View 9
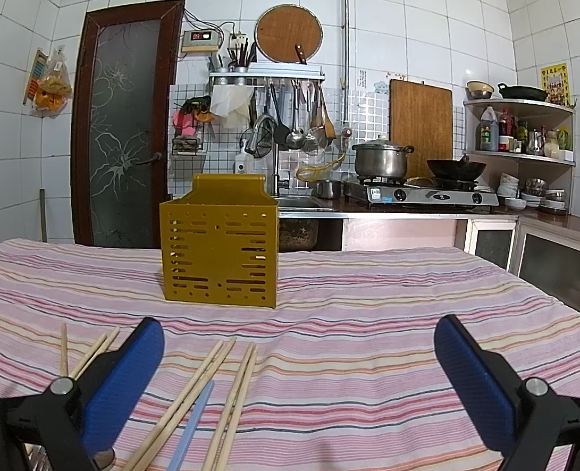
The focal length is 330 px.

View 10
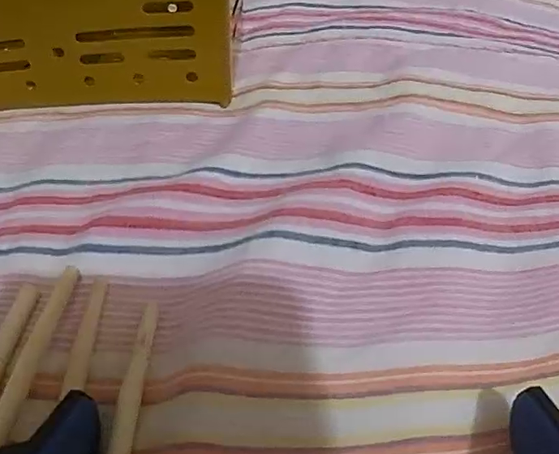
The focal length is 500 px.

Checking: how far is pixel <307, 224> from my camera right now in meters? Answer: 0.15 metres
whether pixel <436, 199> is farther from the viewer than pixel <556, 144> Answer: nope
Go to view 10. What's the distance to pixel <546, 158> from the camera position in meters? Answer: 0.18 metres
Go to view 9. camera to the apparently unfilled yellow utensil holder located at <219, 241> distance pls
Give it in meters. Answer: 0.40 metres
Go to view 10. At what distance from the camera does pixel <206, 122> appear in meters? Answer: 0.19 metres
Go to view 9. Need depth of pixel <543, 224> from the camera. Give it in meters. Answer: 1.14 metres
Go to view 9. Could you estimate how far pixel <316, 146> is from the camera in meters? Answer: 1.64 metres
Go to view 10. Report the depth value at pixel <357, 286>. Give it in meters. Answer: 0.14 metres
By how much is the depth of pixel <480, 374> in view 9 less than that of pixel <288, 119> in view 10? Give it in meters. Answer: 0.12 metres
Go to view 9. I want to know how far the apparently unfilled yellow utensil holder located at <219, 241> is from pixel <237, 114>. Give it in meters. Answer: 1.27 metres
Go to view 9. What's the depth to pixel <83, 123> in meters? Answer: 1.54 metres
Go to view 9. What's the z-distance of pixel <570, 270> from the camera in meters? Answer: 1.01 metres
